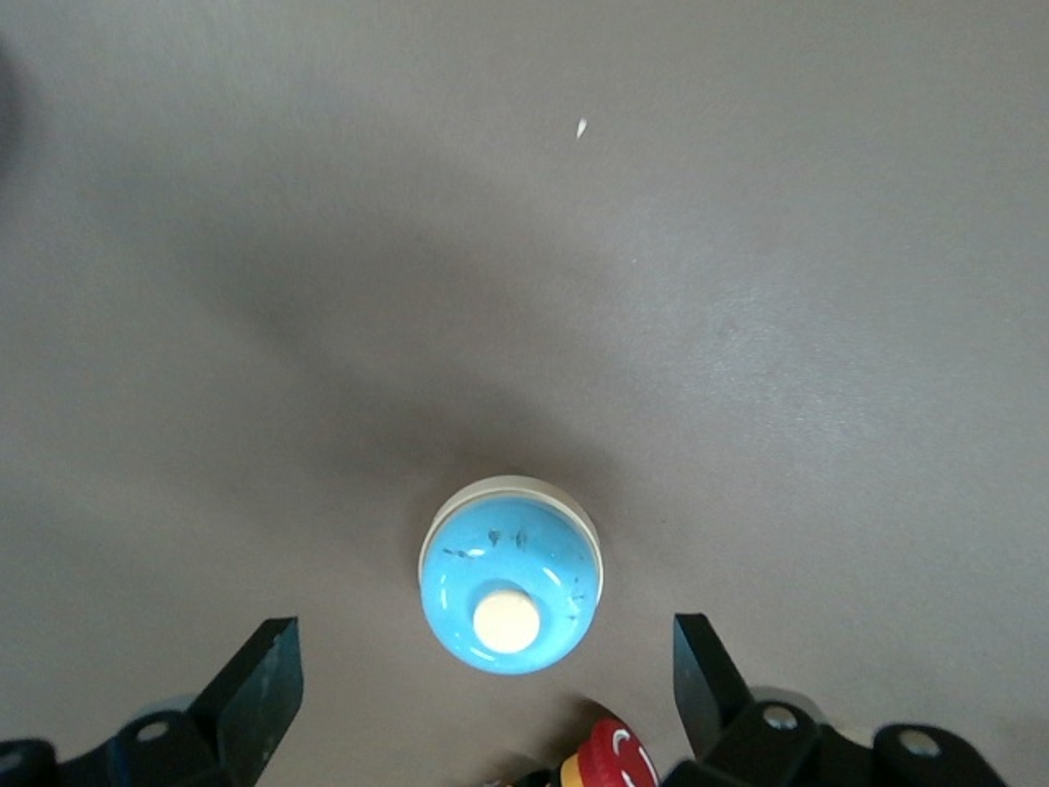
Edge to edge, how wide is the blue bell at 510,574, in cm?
About 5.9 centimetres.
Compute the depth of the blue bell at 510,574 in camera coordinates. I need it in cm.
Maybe 19.1 centimetres.
